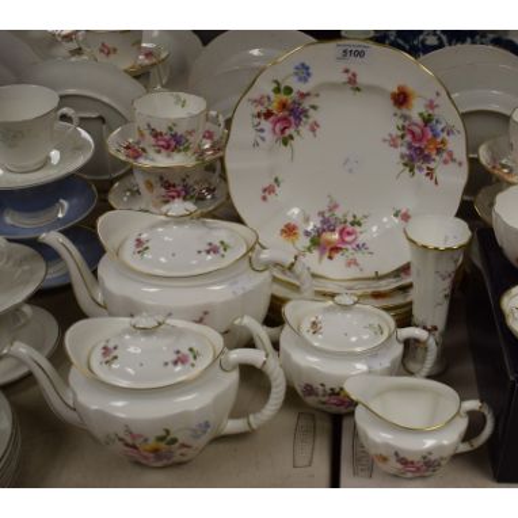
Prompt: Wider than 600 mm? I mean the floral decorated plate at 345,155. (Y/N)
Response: N.

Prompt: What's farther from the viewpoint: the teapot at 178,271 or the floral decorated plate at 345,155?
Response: The floral decorated plate, it's more distant.

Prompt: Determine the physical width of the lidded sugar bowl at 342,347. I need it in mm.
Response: Close to 149 mm.

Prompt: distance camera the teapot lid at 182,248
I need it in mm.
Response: That's 1124 mm.

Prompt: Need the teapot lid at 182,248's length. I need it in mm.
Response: Estimated 125 mm.

